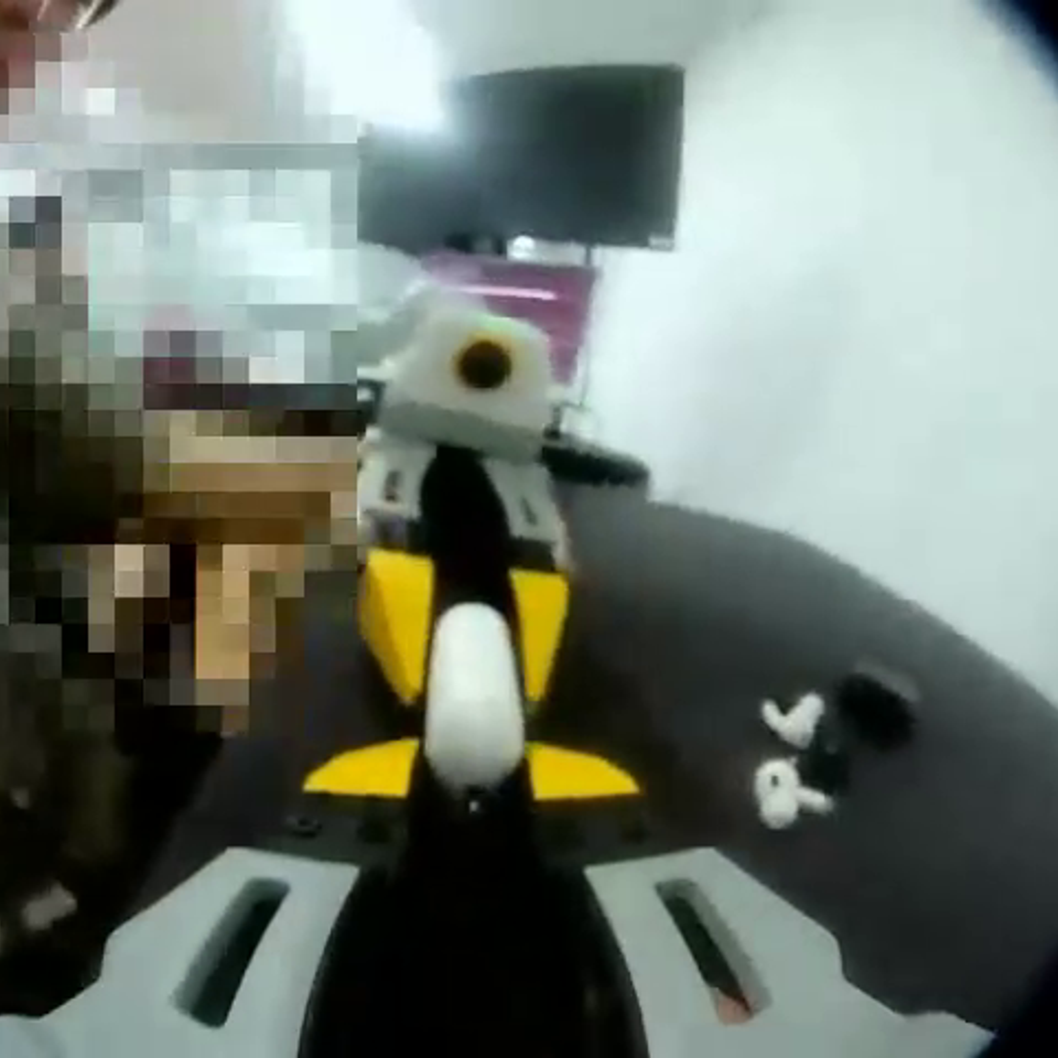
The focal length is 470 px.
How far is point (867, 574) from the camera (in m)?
0.511
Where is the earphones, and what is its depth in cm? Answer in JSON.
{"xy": [779, 792], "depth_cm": 10.5}
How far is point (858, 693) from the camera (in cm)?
16.2
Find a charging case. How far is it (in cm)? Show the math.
Position in the image: (472, 702)
Endpoints: (426, 699), (521, 699)
Span in the image = 521 - 426 = 95 px
Actual span: about 2.3 cm
Distance = focal length * actual span / span in the image = 470 * 2.3 / 95 = 11.4 cm
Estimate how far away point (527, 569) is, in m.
0.169
